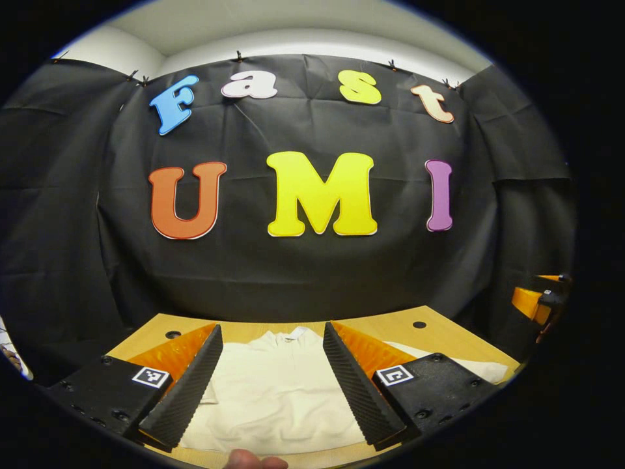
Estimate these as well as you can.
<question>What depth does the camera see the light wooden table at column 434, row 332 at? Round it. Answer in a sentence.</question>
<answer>Its depth is about 21 inches.</answer>
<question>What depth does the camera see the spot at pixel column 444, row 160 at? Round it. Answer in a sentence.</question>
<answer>Its depth is about 25 inches.</answer>
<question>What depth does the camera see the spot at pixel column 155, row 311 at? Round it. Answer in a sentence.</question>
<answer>Its depth is about 23 inches.</answer>
